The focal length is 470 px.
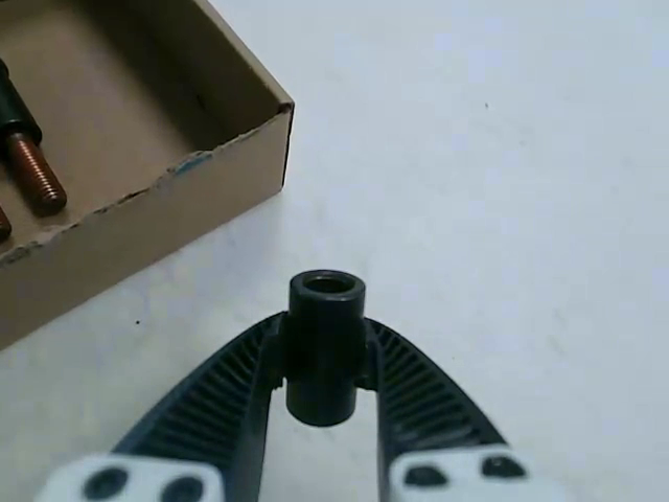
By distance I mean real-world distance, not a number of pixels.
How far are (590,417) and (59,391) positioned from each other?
0.650ft

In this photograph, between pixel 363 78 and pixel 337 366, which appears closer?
pixel 337 366

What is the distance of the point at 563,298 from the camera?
206mm

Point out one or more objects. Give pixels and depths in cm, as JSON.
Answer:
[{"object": "black sleeve", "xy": [327, 298], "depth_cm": 11.7}]

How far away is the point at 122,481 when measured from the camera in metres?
0.074

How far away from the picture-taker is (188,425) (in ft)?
0.293

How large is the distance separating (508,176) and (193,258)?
15.1cm

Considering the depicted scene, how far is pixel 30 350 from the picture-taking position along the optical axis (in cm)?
16.9

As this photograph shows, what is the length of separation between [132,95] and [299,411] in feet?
0.532

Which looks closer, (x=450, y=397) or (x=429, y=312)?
(x=450, y=397)

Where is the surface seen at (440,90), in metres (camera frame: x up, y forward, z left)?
(0.084, 0.247, -0.050)

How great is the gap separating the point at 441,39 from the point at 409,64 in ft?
0.096

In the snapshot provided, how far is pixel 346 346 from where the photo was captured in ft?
0.396

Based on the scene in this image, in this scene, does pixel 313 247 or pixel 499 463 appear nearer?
pixel 499 463

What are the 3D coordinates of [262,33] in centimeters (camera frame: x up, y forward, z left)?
(11.3, 24.5, 4.2)

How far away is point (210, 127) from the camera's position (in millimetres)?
211

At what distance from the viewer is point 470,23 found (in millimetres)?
272

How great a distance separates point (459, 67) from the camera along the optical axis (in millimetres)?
256
